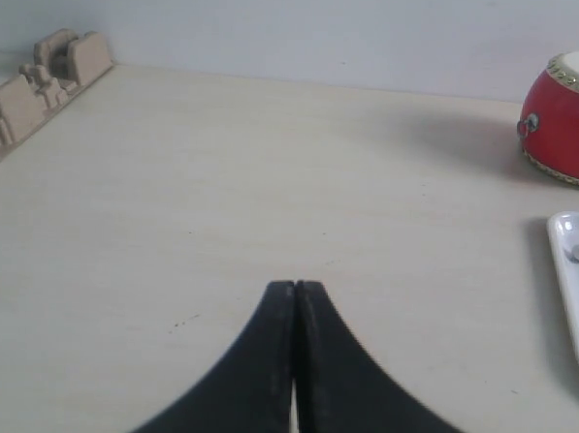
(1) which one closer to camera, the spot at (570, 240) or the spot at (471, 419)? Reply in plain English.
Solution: The spot at (471, 419) is closer to the camera.
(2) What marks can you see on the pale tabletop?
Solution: The tabletop has a few small dark scuffs and scratches on its otherwise plain surface.
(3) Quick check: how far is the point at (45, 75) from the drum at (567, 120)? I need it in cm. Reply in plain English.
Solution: Somewhere around 55.8 cm.
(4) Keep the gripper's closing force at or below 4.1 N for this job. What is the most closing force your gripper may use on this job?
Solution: 4.1 N
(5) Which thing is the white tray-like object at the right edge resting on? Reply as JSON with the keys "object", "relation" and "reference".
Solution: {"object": "white tray-like object", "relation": "on", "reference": "table"}
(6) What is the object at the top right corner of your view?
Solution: It is a red drum, only partly in view.
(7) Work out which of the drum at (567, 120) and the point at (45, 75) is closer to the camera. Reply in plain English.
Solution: The drum, I think.
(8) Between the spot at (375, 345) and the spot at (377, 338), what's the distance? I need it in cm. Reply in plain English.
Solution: I get 0.6 cm.
